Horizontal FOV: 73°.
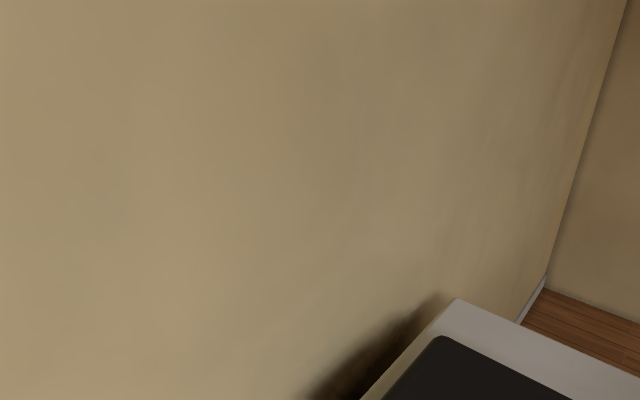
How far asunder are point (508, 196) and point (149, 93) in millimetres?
1146

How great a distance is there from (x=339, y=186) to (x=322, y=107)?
0.372ft

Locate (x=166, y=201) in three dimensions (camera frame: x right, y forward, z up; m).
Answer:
(-0.125, 0.356, -0.001)

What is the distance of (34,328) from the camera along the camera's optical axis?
11.92 inches

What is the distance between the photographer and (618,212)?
210.7cm

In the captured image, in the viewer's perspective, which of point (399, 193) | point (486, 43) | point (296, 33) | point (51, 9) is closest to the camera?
point (51, 9)

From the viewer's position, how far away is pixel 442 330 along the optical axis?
0.783m

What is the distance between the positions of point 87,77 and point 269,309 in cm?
32.2

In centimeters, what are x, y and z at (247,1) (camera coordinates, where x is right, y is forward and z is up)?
(-6.0, 36.0, 16.4)

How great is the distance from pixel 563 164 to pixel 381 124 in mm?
1555

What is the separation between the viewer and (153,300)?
0.376 metres

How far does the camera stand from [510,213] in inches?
52.42

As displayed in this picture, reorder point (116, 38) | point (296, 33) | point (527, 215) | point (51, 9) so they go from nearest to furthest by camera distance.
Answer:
point (51, 9), point (116, 38), point (296, 33), point (527, 215)

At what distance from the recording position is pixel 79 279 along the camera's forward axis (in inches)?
12.51

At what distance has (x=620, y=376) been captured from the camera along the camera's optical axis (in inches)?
27.54

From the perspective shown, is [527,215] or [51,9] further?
[527,215]

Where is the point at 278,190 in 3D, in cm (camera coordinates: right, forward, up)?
(-4.4, 46.0, 1.0)

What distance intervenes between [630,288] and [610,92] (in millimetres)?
977

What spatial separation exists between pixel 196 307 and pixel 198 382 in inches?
3.66

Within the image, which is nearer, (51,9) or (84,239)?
(51,9)

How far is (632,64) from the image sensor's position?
6.234 feet

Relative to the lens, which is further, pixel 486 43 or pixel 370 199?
pixel 486 43

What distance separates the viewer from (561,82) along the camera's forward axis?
1.344m
